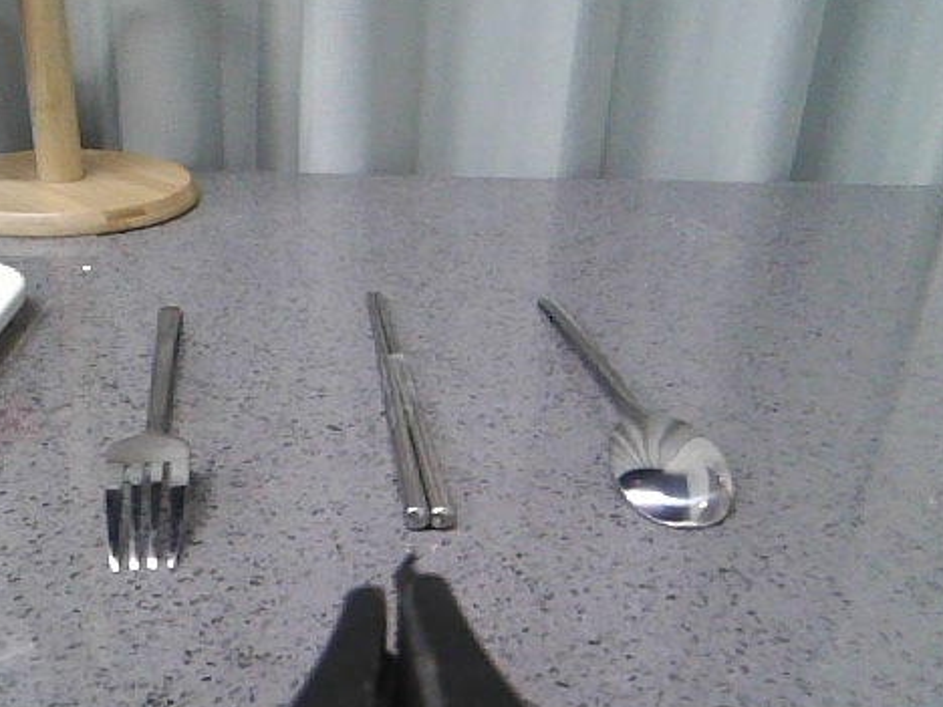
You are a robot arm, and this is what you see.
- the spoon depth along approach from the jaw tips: 18.2 cm
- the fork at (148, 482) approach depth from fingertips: 16.2 cm
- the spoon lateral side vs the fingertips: Right
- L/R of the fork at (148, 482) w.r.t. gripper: Left
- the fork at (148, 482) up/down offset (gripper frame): 5.8 cm down
